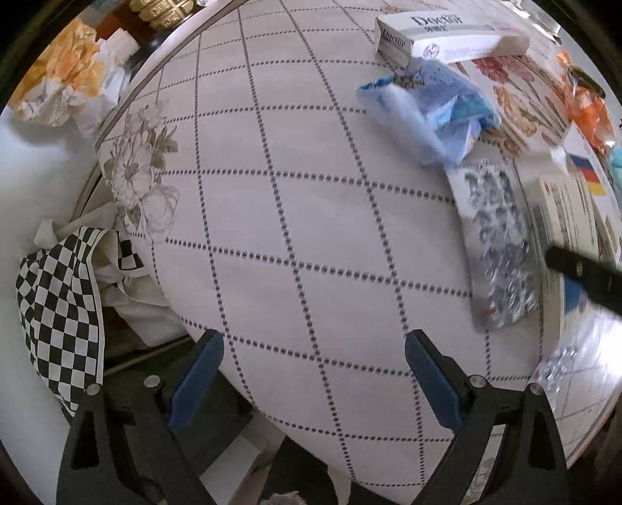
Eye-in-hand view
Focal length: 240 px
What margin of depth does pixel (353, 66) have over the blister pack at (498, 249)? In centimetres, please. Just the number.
2.1
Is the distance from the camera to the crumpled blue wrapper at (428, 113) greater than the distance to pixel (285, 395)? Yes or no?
No
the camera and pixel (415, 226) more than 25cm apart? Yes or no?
No
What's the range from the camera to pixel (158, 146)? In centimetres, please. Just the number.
18.1
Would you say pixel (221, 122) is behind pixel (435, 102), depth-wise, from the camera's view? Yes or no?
Yes
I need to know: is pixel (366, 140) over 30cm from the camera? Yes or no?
No
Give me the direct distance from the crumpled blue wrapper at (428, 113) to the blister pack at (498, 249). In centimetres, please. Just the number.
10.4
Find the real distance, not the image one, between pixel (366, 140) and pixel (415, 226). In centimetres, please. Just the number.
6.9
